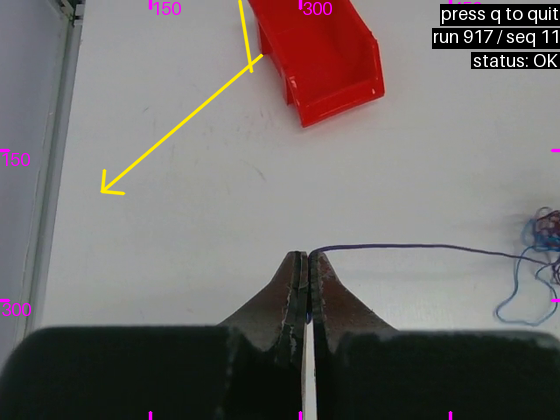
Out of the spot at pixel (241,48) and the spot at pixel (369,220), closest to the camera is the spot at pixel (369,220).
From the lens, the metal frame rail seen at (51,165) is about 55 centimeters away.
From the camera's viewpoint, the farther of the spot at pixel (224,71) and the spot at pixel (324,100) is the spot at pixel (224,71).
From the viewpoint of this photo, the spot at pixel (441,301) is 44 centimeters away.
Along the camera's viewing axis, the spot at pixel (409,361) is 3 centimeters out.
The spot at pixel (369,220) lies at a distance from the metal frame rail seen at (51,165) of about 44 centimeters.
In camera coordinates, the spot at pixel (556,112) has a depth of 50 centimeters.
